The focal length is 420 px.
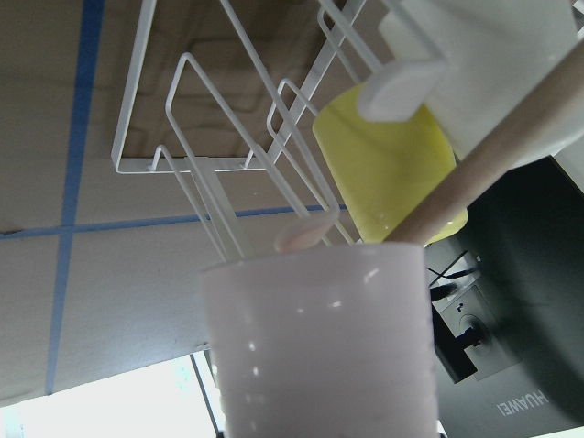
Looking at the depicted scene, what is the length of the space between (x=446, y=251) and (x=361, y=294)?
25.38 inches

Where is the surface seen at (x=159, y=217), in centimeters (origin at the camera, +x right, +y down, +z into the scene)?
(-11.9, -0.1, 38.2)

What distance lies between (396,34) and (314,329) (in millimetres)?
143

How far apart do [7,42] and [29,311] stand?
29.4cm

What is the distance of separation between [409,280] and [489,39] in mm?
116

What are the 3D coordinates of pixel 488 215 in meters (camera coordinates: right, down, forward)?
(0.278, -0.005, 0.599)

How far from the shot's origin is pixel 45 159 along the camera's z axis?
27.8cm

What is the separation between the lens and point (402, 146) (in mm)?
207

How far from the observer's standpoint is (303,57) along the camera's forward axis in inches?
11.74

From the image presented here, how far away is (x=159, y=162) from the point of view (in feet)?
1.041

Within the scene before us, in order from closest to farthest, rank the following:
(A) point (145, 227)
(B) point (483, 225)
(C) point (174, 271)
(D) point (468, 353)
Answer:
(A) point (145, 227) → (C) point (174, 271) → (B) point (483, 225) → (D) point (468, 353)

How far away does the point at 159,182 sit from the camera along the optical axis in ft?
1.123

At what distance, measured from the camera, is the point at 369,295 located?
9.3cm

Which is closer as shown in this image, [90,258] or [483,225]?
[90,258]

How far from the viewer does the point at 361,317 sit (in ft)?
0.301

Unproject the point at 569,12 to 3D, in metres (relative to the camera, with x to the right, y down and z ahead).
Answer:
(0.115, -0.085, 0.173)

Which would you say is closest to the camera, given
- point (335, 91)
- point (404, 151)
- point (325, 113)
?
point (404, 151)

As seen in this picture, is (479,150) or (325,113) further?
(325,113)

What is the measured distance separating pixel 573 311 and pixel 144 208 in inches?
19.81

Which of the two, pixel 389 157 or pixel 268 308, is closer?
pixel 268 308

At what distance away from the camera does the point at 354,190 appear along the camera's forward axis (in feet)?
0.740

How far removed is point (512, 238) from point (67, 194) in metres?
0.531

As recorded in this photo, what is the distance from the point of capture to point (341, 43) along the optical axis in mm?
287
